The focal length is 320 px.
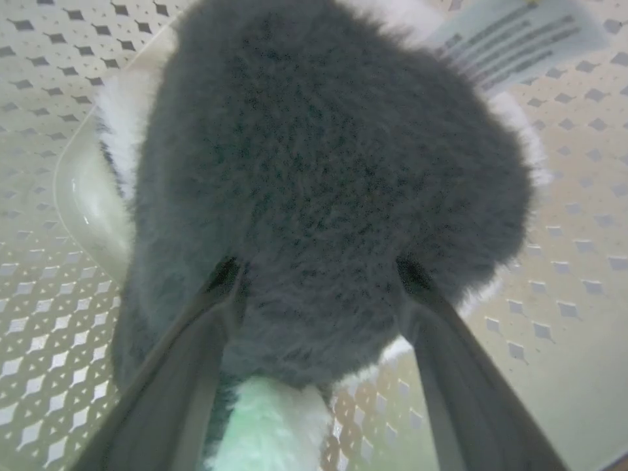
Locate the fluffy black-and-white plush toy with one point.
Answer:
(328, 143)

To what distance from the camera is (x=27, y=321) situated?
168 millimetres

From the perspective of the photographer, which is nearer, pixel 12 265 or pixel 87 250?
pixel 12 265

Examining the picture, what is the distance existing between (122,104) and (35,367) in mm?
145

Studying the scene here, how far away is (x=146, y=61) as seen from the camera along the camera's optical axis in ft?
0.603

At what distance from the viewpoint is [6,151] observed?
0.175 metres

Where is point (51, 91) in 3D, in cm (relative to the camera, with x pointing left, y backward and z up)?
(13.9, -17.5, 7.7)

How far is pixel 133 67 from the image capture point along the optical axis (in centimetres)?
18.3

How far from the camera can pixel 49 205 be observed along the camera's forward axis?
0.200 m

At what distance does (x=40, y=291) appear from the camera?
7.13 inches

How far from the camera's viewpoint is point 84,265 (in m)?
0.209

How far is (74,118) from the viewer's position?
189 millimetres

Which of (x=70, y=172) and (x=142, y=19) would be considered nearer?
(x=142, y=19)

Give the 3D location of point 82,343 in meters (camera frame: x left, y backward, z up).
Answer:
(0.131, -0.182, -0.061)

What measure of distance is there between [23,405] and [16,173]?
0.125 m

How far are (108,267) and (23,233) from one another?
0.049m

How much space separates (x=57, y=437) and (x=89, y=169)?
0.149m
